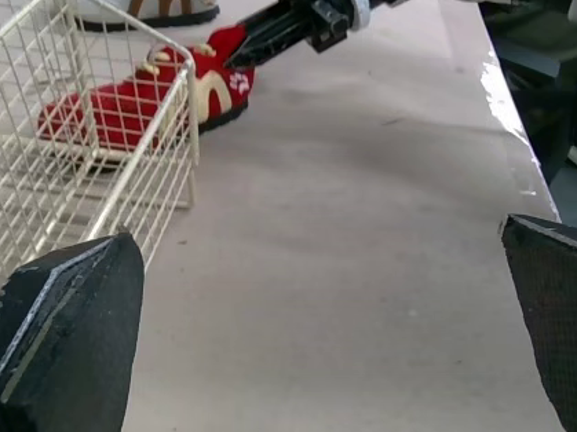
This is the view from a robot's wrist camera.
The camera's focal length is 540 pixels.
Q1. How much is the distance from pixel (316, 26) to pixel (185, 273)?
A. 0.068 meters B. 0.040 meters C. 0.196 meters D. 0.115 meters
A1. C.

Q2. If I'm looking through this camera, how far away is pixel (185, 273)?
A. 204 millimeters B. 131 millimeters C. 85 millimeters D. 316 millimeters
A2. D.

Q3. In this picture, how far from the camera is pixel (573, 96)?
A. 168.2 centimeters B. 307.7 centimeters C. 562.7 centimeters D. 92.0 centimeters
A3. D.

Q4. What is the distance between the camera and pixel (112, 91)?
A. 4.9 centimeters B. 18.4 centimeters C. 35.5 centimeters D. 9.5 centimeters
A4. C.

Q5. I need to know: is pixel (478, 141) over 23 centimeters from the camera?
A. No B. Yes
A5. B.

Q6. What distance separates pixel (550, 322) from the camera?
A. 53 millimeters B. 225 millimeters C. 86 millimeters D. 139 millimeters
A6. C.

